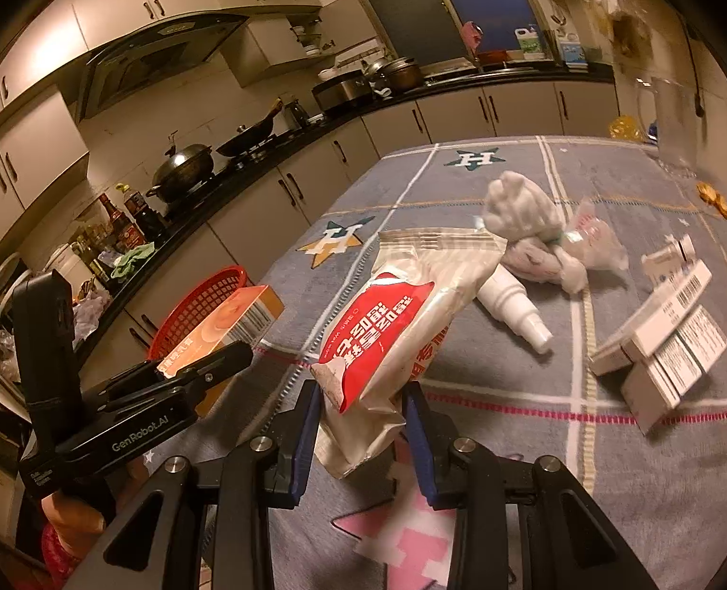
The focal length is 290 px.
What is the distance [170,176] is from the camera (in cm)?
89.7

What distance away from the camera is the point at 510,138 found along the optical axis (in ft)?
1.46

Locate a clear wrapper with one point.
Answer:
[597, 241]

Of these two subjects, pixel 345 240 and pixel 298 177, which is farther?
pixel 298 177

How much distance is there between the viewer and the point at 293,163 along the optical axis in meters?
1.14

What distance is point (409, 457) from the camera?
142mm

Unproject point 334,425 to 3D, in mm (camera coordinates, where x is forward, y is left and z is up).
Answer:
(107, 11, -52)

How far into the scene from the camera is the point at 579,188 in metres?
0.26

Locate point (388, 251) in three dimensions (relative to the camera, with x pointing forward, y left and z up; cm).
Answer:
(15.5, -1.3, 2.4)

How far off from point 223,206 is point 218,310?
33.13 inches

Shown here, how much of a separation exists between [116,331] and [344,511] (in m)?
0.84

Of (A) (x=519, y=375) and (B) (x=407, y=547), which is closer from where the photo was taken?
(B) (x=407, y=547)

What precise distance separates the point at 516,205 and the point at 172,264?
906mm

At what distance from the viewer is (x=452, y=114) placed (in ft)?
4.13

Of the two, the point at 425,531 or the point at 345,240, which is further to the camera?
the point at 345,240

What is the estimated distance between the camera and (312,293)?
297mm

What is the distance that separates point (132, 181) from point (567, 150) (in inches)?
61.53

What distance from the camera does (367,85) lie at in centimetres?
141.6

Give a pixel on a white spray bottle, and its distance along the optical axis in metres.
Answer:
(511,307), 0.166 metres
